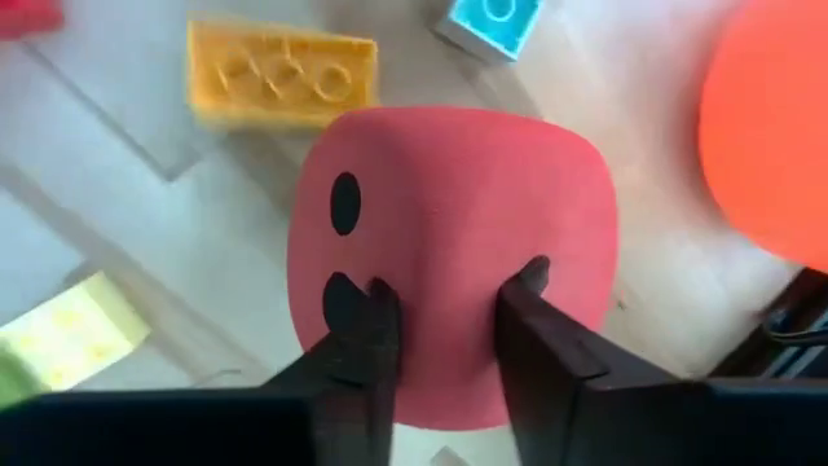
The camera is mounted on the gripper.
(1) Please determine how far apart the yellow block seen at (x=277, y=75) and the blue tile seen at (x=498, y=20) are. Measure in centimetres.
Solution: That's roughly 8.7 cm.
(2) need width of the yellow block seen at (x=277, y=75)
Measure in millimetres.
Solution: My estimate is 34 mm.
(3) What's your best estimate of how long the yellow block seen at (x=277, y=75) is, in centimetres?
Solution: Estimated 6.5 cm.
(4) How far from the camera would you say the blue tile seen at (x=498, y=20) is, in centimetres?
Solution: The blue tile seen at (x=498, y=20) sits about 16.3 cm away.
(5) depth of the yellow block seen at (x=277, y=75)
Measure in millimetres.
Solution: Its depth is about 153 mm.
